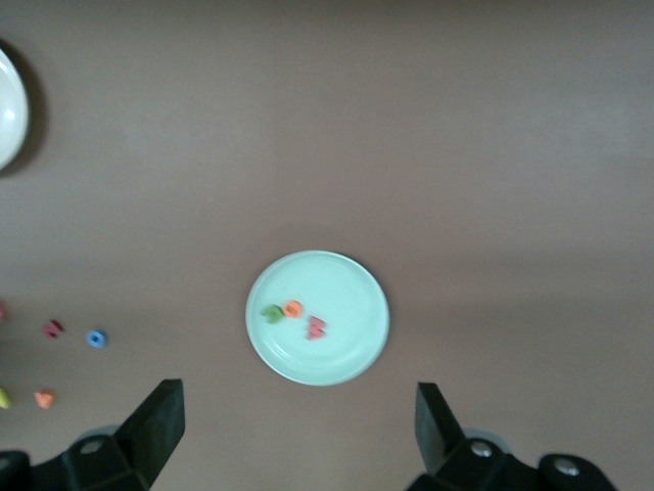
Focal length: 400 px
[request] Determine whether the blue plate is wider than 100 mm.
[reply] Yes.
